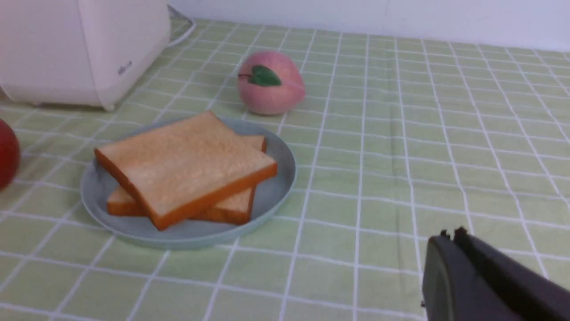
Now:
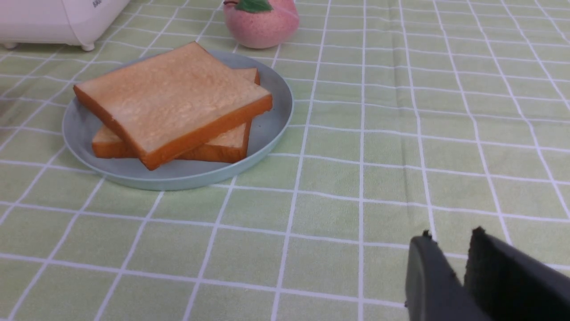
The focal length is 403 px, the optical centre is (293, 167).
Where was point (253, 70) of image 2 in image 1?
[260, 138]
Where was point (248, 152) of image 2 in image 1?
[252, 215]
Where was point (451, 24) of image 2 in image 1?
[445, 98]
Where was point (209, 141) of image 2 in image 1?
[216, 205]
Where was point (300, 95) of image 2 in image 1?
[303, 161]
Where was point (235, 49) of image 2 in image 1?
[244, 114]
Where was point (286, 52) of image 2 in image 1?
[292, 119]
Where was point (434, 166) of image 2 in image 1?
[425, 235]
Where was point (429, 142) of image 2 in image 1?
[421, 211]
